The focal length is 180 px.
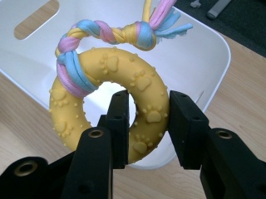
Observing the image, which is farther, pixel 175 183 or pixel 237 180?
pixel 175 183

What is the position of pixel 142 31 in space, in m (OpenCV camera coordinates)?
(0.005, -0.036, 0.097)

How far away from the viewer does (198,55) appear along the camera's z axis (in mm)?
249

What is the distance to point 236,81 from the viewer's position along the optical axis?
1.164 ft

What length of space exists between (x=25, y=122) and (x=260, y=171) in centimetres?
33.9

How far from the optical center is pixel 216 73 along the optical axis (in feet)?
0.696

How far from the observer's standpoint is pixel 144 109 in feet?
0.307

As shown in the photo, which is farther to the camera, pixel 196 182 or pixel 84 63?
pixel 196 182

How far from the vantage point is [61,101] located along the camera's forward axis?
0.095 m

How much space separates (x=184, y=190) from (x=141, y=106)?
0.244 meters

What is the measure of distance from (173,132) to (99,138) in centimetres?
4.0

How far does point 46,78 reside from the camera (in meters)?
0.327

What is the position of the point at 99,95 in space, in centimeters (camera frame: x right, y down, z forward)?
(-6.0, -0.7, 32.6)

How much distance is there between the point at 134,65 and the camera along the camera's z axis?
0.092m

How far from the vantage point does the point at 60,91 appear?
9.4 centimetres

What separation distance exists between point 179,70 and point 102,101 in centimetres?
14.5

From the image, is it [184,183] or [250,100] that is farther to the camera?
[250,100]
